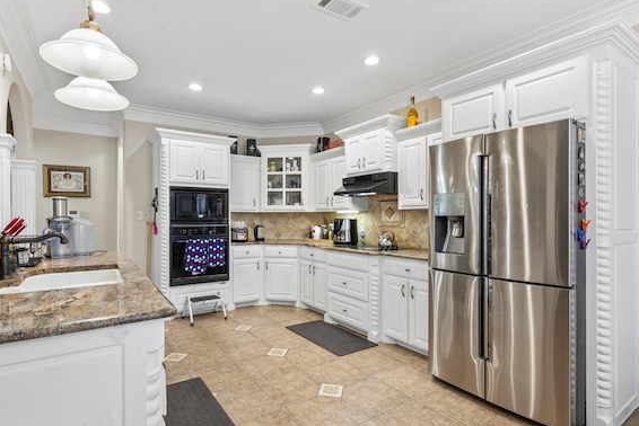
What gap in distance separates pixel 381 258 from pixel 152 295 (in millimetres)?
2541

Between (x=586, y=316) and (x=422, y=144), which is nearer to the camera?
(x=586, y=316)

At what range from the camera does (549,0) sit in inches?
95.1

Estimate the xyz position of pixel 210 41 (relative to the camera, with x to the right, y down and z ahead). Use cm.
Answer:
(-90, -142, 288)

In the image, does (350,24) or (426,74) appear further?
(426,74)

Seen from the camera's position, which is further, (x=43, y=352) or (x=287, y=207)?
(x=287, y=207)

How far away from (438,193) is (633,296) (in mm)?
1340

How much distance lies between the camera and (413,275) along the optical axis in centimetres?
318

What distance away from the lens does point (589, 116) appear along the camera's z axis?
2.12m

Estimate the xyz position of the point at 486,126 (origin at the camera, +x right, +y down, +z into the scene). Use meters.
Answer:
(1.18, -0.61, 2.56)

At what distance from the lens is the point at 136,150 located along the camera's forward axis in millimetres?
4495

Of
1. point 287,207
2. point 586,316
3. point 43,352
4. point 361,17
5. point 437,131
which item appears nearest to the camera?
point 43,352

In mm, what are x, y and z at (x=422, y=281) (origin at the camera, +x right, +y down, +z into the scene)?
(895, 598, 3100)

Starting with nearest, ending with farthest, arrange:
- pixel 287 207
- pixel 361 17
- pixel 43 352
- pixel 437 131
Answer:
pixel 43 352, pixel 361 17, pixel 437 131, pixel 287 207

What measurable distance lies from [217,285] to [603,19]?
4429 mm

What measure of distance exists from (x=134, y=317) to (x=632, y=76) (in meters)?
3.09

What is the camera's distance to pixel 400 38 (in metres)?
2.91

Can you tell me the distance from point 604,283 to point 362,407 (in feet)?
5.31

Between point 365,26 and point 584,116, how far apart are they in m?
1.58

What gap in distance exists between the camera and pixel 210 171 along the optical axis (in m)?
4.45

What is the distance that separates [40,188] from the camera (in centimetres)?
493

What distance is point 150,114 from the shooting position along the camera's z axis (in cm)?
456

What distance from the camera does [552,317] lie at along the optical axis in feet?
6.73
